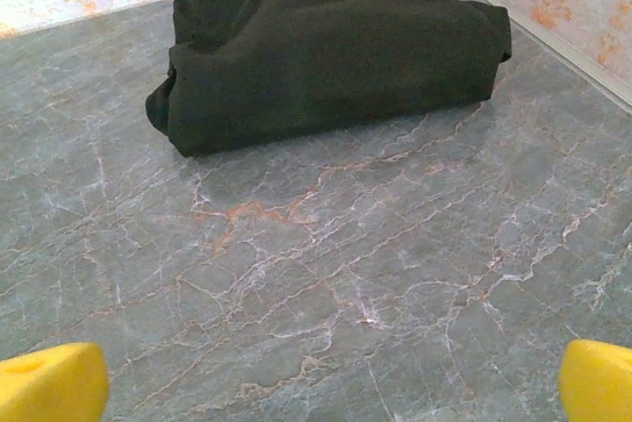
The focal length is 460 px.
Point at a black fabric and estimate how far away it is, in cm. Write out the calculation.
Pixel: (311, 40)
Endpoints: (170, 67), (489, 5)
Apparent size = sqrt((489 - 170)**2 + (67 - 5)**2) = 325 px
Physical size ~ 17.2 cm
Depth = focal length * physical size / apparent size = 460 * 17.2 / 325 = 24.3 cm
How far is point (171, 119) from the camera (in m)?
0.222
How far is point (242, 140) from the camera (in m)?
0.234
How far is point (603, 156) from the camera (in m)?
0.216
